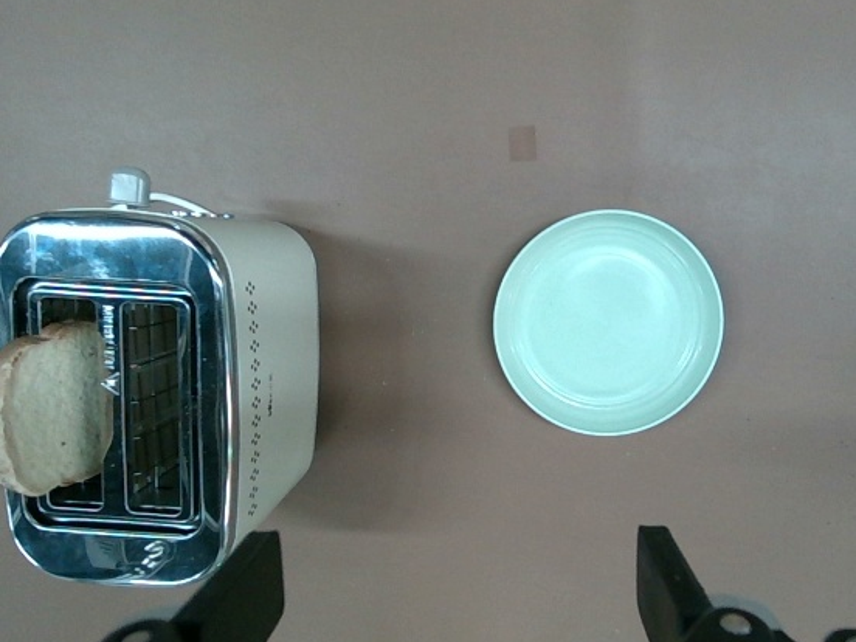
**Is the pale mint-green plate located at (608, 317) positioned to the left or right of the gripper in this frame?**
Right.

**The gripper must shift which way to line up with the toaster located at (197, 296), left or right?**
Left.

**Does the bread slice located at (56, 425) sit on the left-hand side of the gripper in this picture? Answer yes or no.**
Yes.

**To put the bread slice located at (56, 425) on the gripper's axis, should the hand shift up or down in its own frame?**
Down.

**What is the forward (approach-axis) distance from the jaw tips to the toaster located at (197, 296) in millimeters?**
207 mm.

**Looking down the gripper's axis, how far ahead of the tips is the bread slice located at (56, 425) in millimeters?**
198 mm.

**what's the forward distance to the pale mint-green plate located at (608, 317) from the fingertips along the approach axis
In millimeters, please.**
377 mm.

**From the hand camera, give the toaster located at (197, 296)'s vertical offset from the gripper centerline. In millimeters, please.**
Up by 55 mm.

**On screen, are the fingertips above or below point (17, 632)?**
Above.

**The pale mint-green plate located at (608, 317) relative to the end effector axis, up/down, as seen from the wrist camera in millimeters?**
Up by 28 mm.

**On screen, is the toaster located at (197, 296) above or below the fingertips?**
Above.

